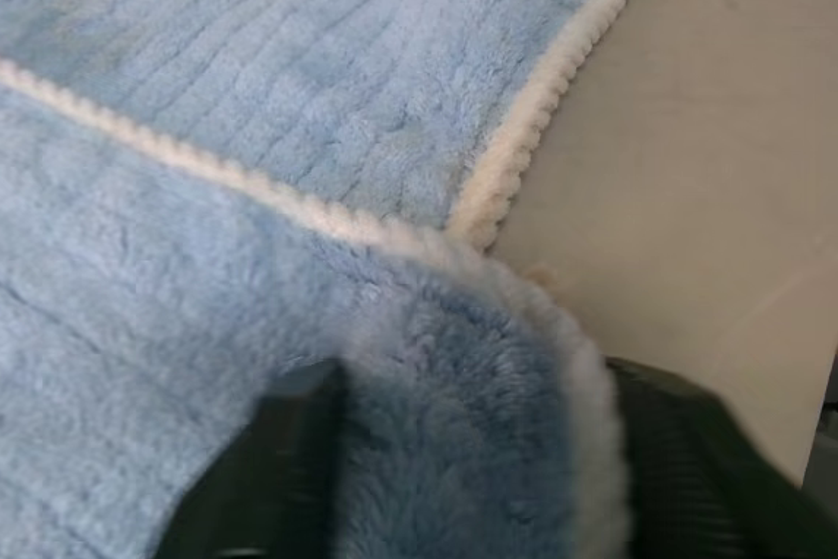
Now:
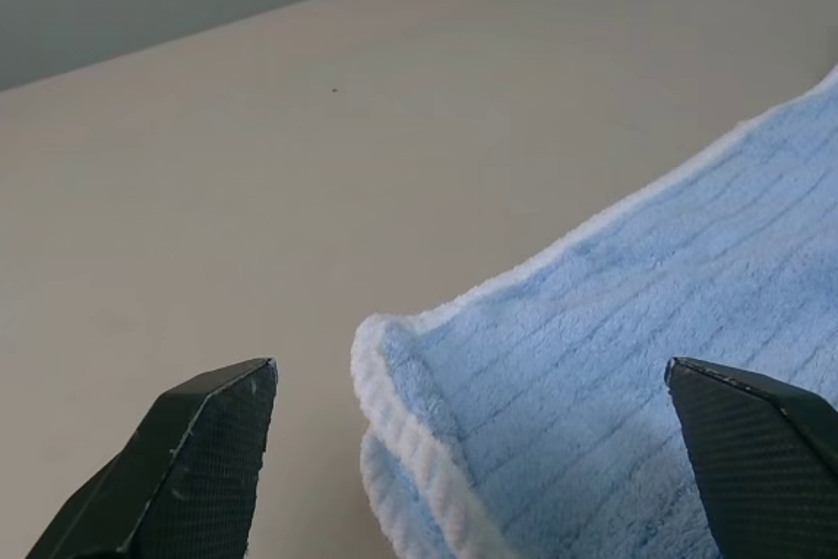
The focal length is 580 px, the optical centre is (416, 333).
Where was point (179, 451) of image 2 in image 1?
on the gripper
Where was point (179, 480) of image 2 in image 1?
on the gripper
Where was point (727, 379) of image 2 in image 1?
on the gripper
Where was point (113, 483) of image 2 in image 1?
on the gripper
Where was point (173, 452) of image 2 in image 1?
on the gripper
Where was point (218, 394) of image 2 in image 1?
on the gripper
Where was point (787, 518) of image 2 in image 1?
on the gripper
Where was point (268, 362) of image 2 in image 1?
on the gripper
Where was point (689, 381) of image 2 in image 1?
on the gripper
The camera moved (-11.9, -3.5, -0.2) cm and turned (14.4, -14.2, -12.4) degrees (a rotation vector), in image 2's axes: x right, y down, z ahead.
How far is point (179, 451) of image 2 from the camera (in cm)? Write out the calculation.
In image 1: it moves with the camera, so can't triangulate
Depth by eye ~ 6.5 cm
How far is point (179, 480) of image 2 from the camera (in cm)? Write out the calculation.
In image 1: it moves with the camera, so can't triangulate
Depth by eye ~ 6.4 cm
